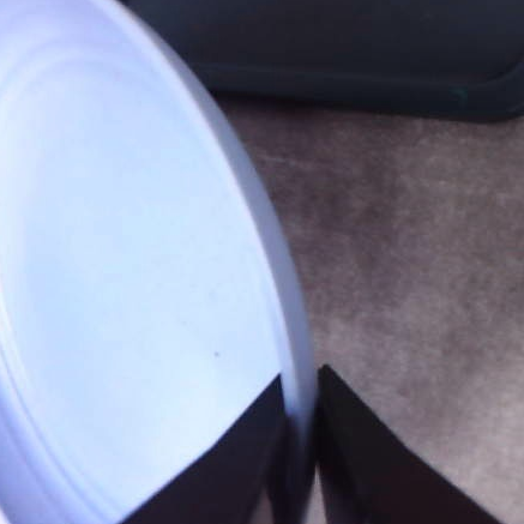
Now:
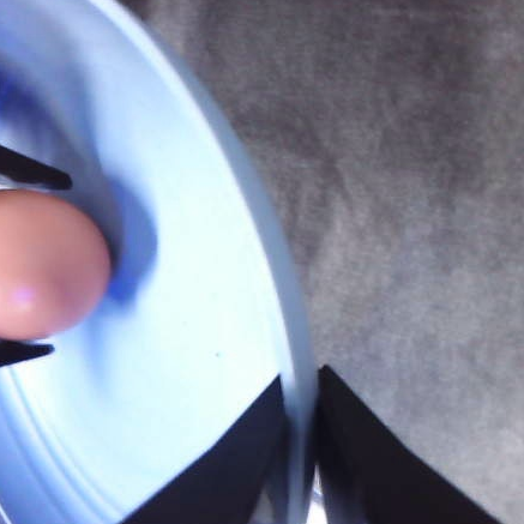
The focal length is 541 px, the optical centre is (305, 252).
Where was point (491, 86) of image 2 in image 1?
[357, 229]
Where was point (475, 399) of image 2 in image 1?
hidden
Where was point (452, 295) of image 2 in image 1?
hidden
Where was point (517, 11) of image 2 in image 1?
[376, 170]
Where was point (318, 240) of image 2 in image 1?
hidden
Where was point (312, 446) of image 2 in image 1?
on the gripper
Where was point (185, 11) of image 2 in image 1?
hidden
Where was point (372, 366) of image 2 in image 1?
hidden
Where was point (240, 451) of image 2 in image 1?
on the gripper
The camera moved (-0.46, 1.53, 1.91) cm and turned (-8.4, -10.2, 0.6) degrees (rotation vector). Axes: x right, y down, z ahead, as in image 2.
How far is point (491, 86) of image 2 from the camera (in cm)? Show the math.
In image 1: (357, 229)
Lens distortion: small
Corrected for the turn = (357, 229) rotated by (8.4, 10.2, -0.6) degrees = (458, 145)
Shift in y = 145 - 86 = 59 px
Pixels from centre = 145 - 252 = -107 px
Depth = (focal length · move down - pixels from centre · move ahead) / shift = (541 · 1.53 - (-107) · 1.91) / 59 = (827.73 - (-204.37)) / 59 = 1032.1 / 59 = 17.5 cm
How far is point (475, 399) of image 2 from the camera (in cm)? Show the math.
In image 1: hidden, so can't triangulate
Depth ≈ 18.5 cm
